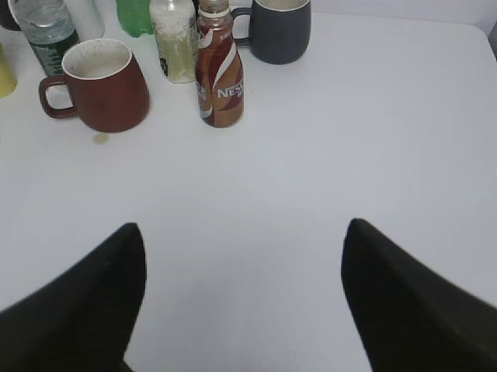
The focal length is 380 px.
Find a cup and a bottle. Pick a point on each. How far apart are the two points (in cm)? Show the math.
Cup: at (125, 97), depth ≈ 43.5 cm
Bottle: at (220, 70), depth ≈ 40.7 cm
Offset in the image plane ≈ 11.2 cm
Depth offset = 43.5 − 40.7 = 2.8 cm
Straight-line distance = √(offset in the image plane² + depth offset²) = √(11.2² + 2.8²) = 11.5 cm
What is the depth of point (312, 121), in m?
0.483
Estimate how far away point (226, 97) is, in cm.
43.2
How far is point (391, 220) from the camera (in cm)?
39.6
